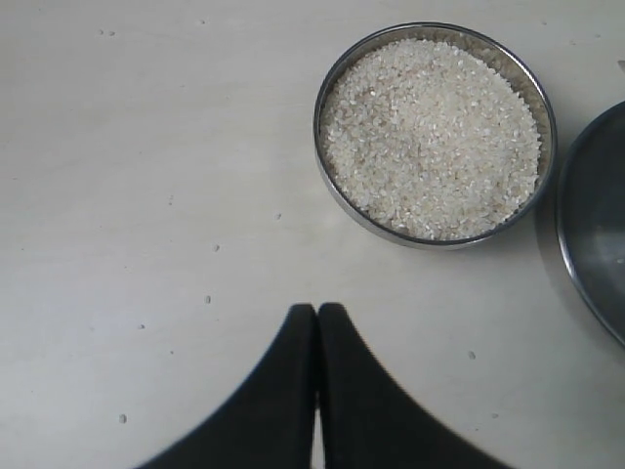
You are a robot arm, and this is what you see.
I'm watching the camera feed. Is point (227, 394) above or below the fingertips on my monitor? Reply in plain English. In the shot, point (227, 394) is below the fingertips.
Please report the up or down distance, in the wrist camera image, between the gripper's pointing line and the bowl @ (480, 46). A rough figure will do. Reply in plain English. In the eye-in-hand camera, the up/down gap between the gripper's aim and the bowl @ (480, 46) is 0.06 m up.
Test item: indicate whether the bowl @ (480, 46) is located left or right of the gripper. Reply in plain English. To reach the bowl @ (480, 46), the hand has to go right.
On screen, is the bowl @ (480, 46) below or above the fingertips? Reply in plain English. In the photo, the bowl @ (480, 46) is above the fingertips.
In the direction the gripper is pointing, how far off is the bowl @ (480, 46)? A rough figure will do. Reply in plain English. For the fingertips to be even with the bowl @ (480, 46), the arm must advance 0.21 m.
